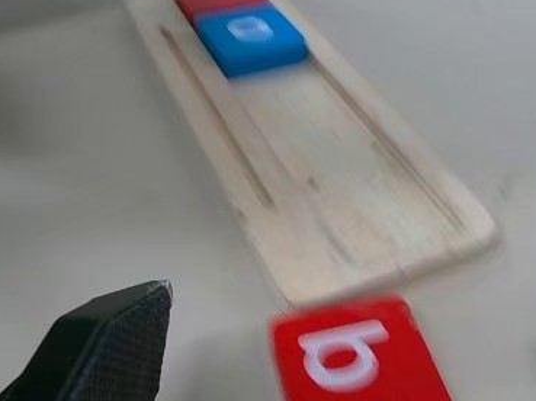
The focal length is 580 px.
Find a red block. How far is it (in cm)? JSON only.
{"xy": [365, 391], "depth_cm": 10.8}
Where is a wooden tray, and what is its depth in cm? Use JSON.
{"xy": [347, 209], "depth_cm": 15.0}
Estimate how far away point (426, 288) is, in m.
0.132
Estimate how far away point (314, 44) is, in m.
0.206
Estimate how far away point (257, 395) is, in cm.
11.3
